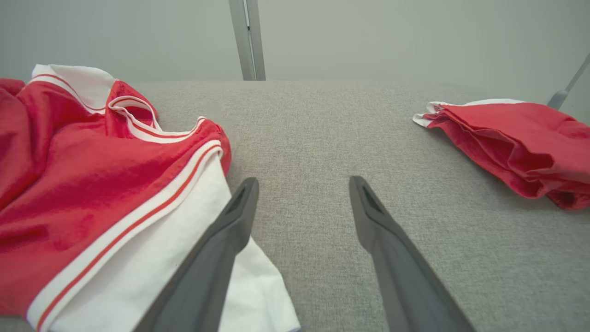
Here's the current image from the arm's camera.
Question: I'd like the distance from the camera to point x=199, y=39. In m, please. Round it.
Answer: 0.66 metres

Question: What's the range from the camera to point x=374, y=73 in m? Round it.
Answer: 0.69 metres

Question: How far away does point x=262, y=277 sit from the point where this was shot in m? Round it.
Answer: 0.14 metres

